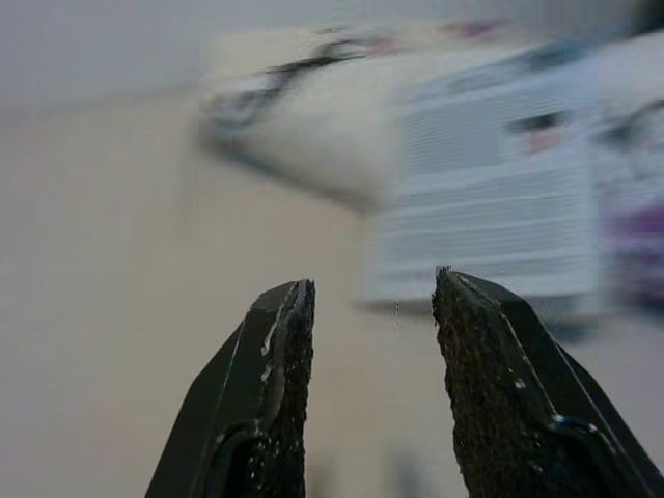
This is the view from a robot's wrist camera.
What distance separates point column 422, row 84 from the camera? Report lengths in millimetres. Return JSON.
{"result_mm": 365}
Let me know how far beyond point column 287, row 313 point column 408, row 109 sits along the viewing direction. Report lengths in millimetres. Return JSON.
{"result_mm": 274}
nearer the camera? point column 304, row 202 or point column 464, row 427
Return JSON.
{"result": "point column 464, row 427"}
Can you tell how far point column 356, row 277 is from the camera? Report lengths in millimetres. Return JSON.
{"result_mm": 299}
